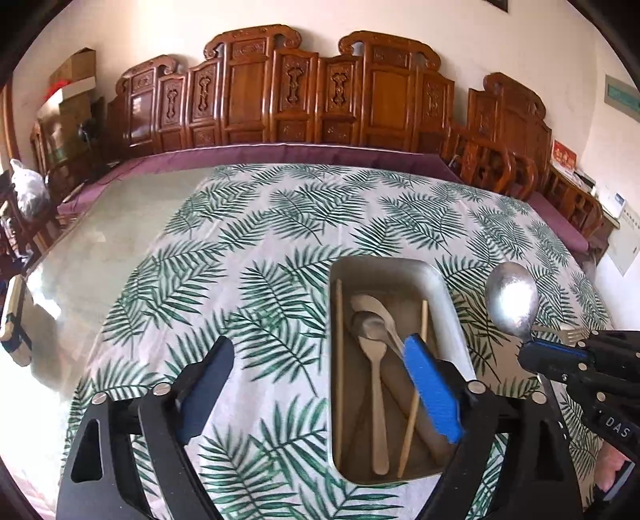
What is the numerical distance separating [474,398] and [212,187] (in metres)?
0.55

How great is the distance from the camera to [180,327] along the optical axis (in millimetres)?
240

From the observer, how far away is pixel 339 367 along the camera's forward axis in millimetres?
219

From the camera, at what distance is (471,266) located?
33.4 centimetres

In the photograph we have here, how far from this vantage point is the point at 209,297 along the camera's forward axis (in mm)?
271

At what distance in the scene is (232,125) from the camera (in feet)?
3.42

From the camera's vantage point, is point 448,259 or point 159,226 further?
point 159,226

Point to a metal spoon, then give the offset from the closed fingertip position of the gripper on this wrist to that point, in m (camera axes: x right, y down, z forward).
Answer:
(512, 300), offset (0.124, -0.017, -0.009)

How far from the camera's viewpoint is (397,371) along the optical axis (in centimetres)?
21.8

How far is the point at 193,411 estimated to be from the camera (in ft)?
0.22

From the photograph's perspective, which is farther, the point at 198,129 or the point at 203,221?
the point at 198,129

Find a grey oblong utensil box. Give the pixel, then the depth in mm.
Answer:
(445, 298), 223 mm

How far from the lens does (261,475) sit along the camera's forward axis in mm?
145

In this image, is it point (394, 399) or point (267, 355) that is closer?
point (394, 399)

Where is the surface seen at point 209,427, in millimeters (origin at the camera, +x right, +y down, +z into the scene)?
(-97, 137, 170)

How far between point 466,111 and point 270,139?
3.527ft

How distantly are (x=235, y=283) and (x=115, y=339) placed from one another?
17.8 centimetres

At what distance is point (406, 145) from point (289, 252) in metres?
1.06

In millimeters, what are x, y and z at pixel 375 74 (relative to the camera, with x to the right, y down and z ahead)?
(269, -956, 883)
